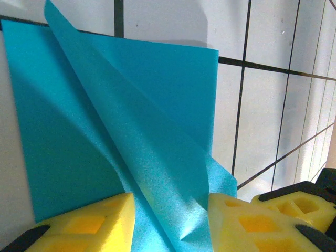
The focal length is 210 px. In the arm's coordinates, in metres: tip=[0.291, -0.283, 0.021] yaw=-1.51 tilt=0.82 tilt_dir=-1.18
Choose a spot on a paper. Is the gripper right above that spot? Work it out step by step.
Paper: pixel (157, 157)
Spot straight below the gripper: (168, 202)
Error right in the image ≈ -0.006 m
Error up in the image ≈ 0.022 m
Image right, in the arm's axes = (cos(yaw), sin(yaw)) = (cos(-1.51), sin(-1.51)) = (0.061, -0.998)
Image up, in the arm's axes = (-sin(yaw), cos(yaw)) = (0.998, 0.061)
Move = error right × image right + error up × image up = -0.006 × (0.061, -0.998) + 0.022 × (0.998, 0.061) = (0.022, 0.007) m
New position = tip + move = (0.291, -0.283) + (0.022, 0.007) = (0.313, -0.276) m
Distance to move = √(0.022² + 0.007²) = 0.023 m
Lined up (within 0.02 m)? 0.023 ≥ 0.02, so no
